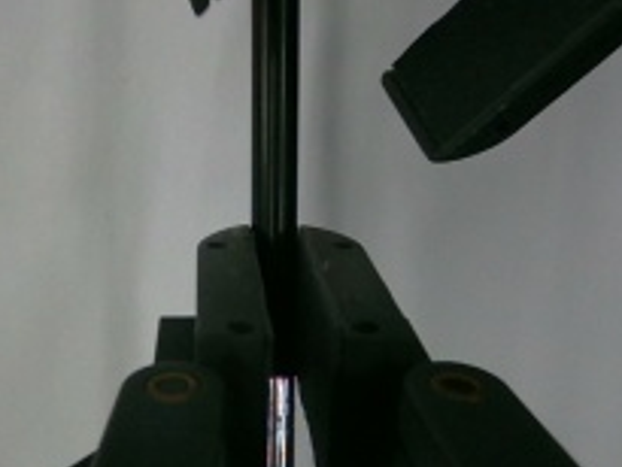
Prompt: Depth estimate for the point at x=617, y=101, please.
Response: Approximately 18.9 cm.

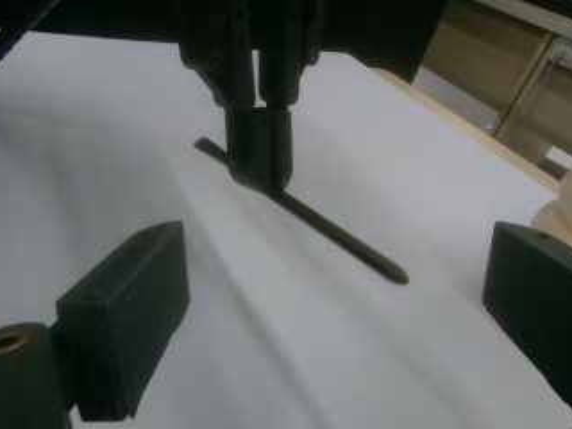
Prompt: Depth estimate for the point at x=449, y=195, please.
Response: Approximately 35.9 cm.

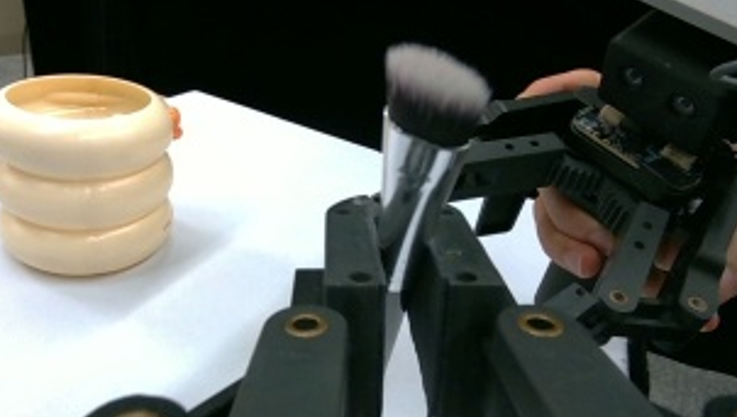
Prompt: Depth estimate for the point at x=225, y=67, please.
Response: Approximately 120.1 cm.

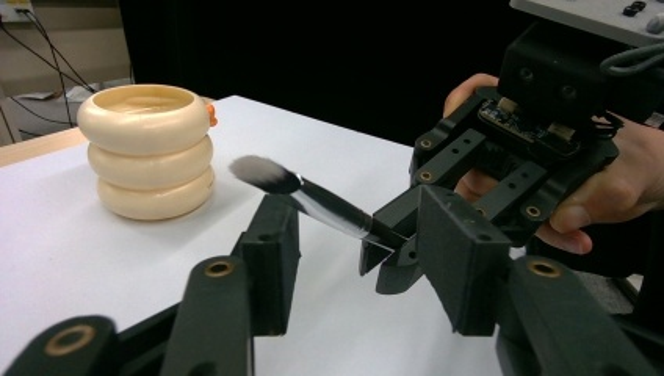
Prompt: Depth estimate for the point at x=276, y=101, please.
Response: Approximately 117.9 cm.

